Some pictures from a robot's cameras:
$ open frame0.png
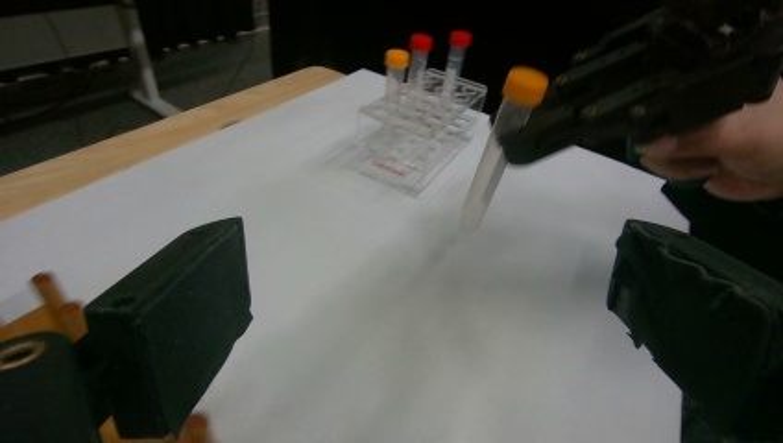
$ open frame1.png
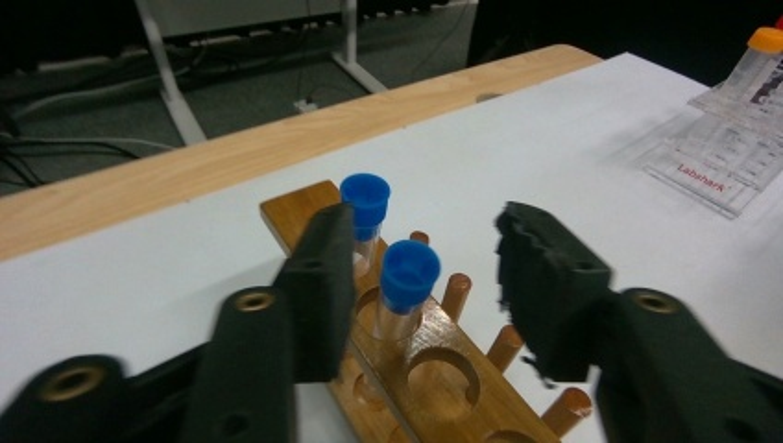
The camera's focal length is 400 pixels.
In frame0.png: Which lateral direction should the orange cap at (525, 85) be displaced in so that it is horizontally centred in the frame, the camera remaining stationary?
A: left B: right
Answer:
A
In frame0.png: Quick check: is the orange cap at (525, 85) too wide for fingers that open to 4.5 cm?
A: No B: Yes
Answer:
A
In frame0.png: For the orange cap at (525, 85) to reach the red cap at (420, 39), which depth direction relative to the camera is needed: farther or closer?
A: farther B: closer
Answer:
A
